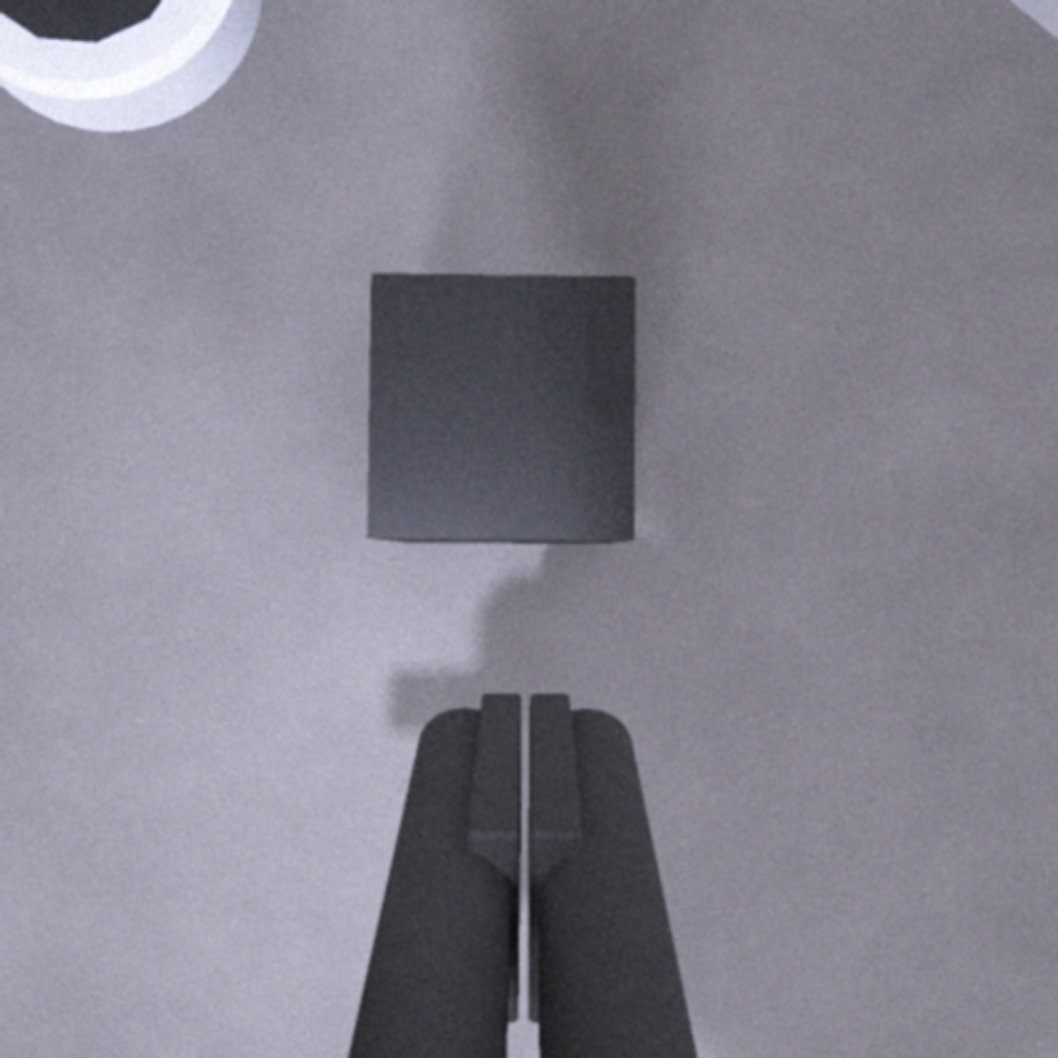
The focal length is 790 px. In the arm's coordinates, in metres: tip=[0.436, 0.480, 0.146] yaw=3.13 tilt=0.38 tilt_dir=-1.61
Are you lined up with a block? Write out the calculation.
Block: pixel (501, 409)
Spot straight below the gripper: (521, 655)
Offset right in the picture ≈ -0.006 m
Offset up in the picture ≈ 0.063 m
Picture right, in the arm's axes = (cos(yaw), sin(yaw)) = (cos(3.13), sin(3.13)) = (-1.000, 0.012)
Picture up, in the arm's axes = (-sin(yaw), cos(yaw)) = (-0.012, -1.000)
Move = offset right · picture right + offset up · picture up = -0.006 · (-1.000, 0.012) + 0.063 · (-0.012, -1.000) = (0.005, -0.063) m
Goal = tip + move = (0.436, 0.480) + (0.005, -0.063) = (0.441, 0.417) m
Length of the move = √(0.005² + (-0.063)²) = 0.063 m
Lined up (within 0.02 m)? 0.063 ≥ 0.02, so no
